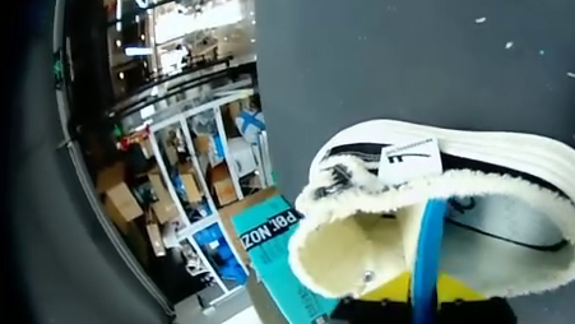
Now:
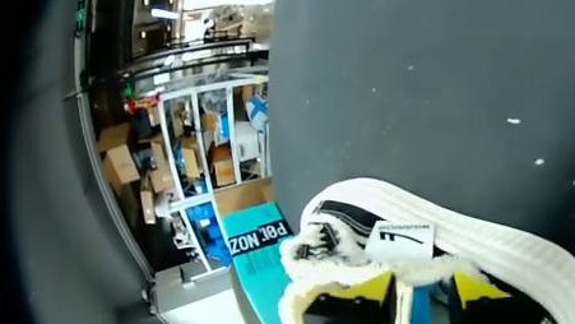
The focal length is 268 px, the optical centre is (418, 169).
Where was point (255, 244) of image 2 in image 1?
[267, 235]
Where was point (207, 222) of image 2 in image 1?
[216, 244]
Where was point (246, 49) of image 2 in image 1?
[226, 66]
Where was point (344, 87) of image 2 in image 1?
[334, 47]
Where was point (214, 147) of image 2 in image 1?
[211, 168]
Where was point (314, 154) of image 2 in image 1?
[313, 123]
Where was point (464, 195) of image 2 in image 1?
[453, 98]
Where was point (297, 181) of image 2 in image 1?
[300, 159]
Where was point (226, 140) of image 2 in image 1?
[221, 160]
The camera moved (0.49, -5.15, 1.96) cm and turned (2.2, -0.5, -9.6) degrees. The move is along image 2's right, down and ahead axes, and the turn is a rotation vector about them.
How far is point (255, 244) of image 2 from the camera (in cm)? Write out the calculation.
Same point in image 1: (267, 235)
Lens distortion: too large to triangulate
Depth ~ 45.9 cm
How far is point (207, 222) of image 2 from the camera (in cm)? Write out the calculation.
Same point in image 1: (216, 244)
Lens distortion: too large to triangulate
Depth ~ 238.0 cm
